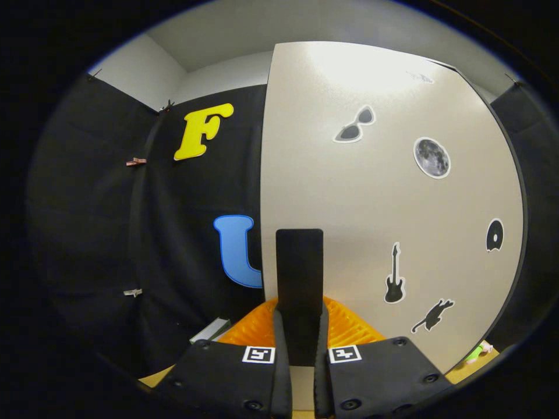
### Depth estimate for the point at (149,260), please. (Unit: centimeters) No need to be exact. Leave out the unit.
73

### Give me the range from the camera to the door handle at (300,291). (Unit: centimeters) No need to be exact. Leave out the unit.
12

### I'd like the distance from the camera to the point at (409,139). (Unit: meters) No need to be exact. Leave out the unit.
0.14

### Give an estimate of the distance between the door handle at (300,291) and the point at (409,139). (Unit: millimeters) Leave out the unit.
185

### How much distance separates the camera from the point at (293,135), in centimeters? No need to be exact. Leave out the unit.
17

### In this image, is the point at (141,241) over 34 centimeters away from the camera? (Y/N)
Y

